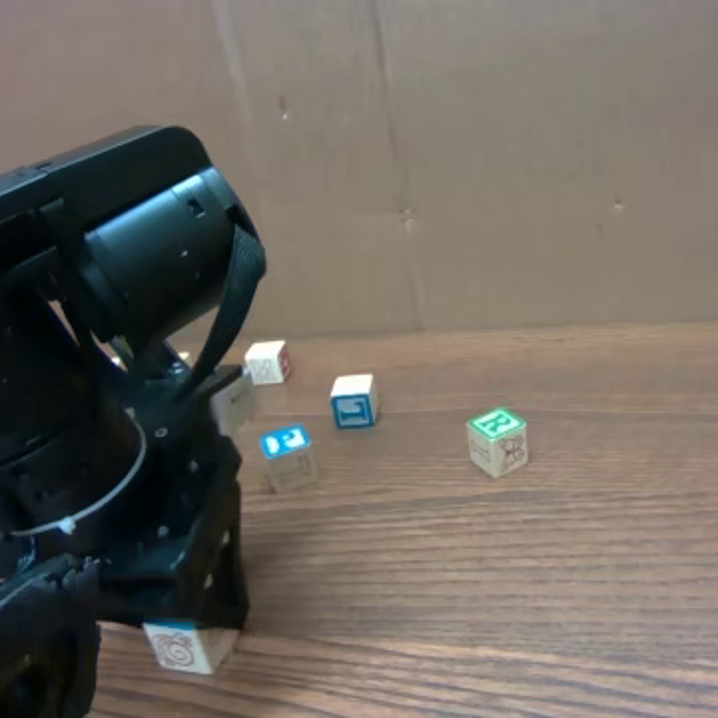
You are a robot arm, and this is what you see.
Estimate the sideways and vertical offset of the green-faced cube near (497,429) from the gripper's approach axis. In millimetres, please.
Right 34 mm / down 144 mm.
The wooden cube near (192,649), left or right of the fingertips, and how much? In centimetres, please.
Left 11.5 cm.
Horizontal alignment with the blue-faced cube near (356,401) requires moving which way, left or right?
Left.
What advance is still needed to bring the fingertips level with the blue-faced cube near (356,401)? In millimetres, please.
358 mm.
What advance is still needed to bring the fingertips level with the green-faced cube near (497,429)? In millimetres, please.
288 mm.
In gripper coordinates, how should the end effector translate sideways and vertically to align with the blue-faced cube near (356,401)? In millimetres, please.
Left 67 mm / down 163 mm.
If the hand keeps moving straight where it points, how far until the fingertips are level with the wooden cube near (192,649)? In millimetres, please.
140 mm.
